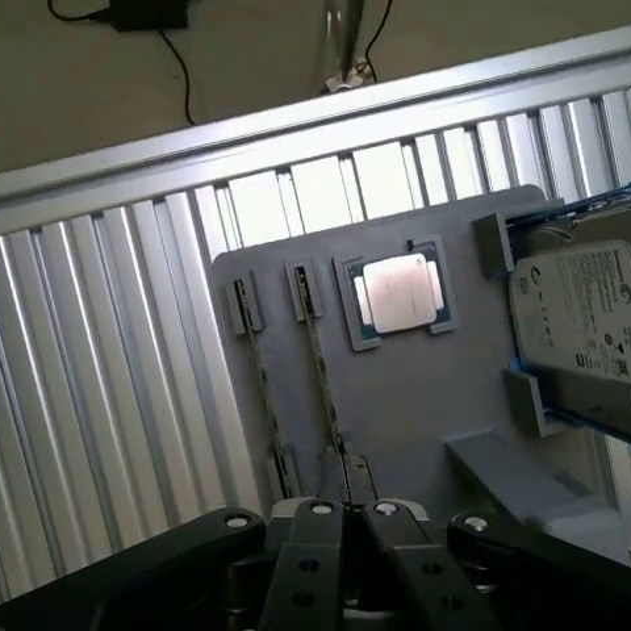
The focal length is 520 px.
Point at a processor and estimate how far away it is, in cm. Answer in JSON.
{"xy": [398, 291], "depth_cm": 30.3}
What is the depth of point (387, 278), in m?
0.303
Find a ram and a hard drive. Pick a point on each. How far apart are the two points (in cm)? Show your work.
Ram: at (324, 368), depth ≈ 31.7 cm
Hard drive: at (615, 327), depth ≈ 21.4 cm
Difference in the image plane ≈ 11.9 cm
Depth difference = 31.7 - 21.4 = 10.3 cm
Distance = √(difference in the image plane² + depth difference²) = √(11.9² + 10.3²) = 15.7 cm
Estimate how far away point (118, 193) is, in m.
0.325
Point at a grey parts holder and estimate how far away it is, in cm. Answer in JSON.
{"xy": [405, 421], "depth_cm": 32.0}
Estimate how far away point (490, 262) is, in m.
0.300
